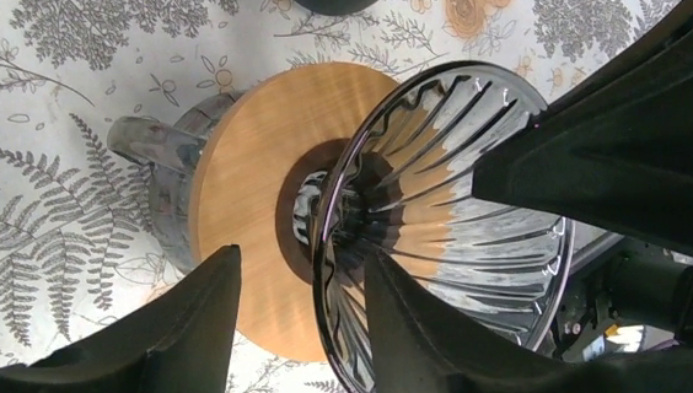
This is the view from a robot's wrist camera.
Prompt: Is point <35, 216> or point <257, 28> the nearer one?
Response: point <35, 216>

Prompt: Can you measure point <97, 134> to point <315, 4>, in mm? Digits only.
Response: 142

Prompt: Does point <258, 46> appear closer to the camera than point <97, 134> in this picture? True or false?
Response: False.

Prompt: What's the depth to point <591, 37>, in mm? Digits only.
Response: 478

Prompt: distance from camera to point <315, 4>, in mm? Digits only.
Response: 304

Prompt: How far is it from point <591, 37> over to point <258, 46>, in mm? Digits only.
Response: 326

Prompt: What's the camera depth reading for point <289, 335>, in mm? Digits only.
Response: 202

Prompt: need distance point <289, 335> to point <257, 28>
In mm, please. Digits only.
Response: 178

